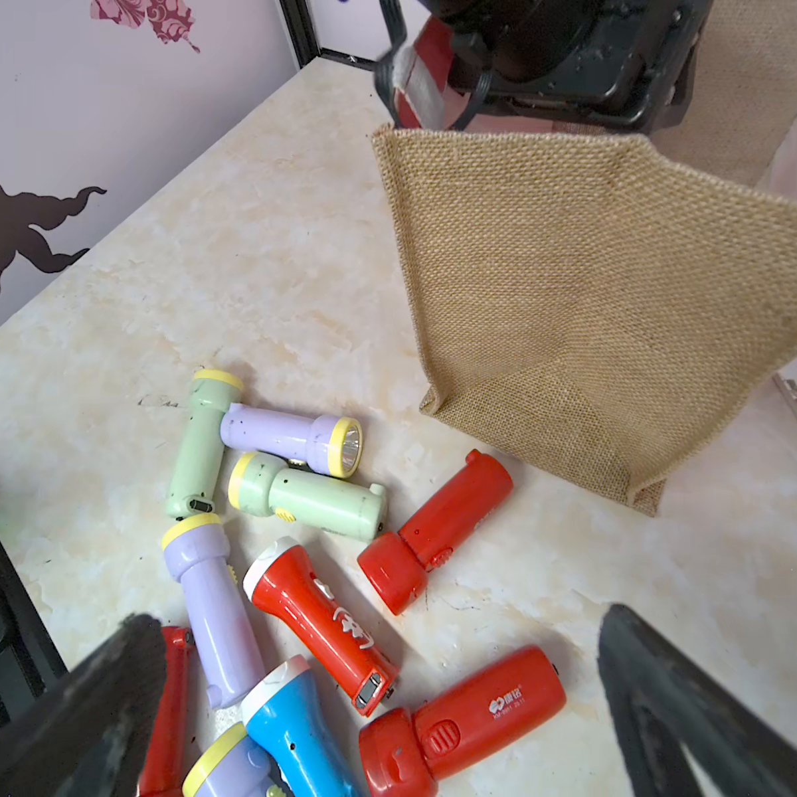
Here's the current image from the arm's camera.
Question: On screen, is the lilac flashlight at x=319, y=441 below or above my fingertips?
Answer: Above.

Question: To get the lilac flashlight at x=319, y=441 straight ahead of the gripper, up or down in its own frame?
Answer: Down.

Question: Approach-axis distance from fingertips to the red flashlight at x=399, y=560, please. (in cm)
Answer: Roughly 15.8 centimetres.

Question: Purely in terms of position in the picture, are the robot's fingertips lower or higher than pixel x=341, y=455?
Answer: Lower.

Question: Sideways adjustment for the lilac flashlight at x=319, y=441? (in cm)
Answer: Left by 5.0 centimetres.

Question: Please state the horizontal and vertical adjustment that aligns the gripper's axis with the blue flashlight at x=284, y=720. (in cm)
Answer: Left by 5.9 centimetres and down by 20.3 centimetres.

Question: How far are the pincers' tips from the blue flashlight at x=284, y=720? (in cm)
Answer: Roughly 23.1 centimetres.

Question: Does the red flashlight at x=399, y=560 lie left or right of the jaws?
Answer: Right.

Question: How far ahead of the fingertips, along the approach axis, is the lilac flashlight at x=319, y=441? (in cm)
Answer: Roughly 23.2 centimetres.

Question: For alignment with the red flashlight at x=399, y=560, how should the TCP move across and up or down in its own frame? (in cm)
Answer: Right by 1.1 centimetres and down by 14.6 centimetres.

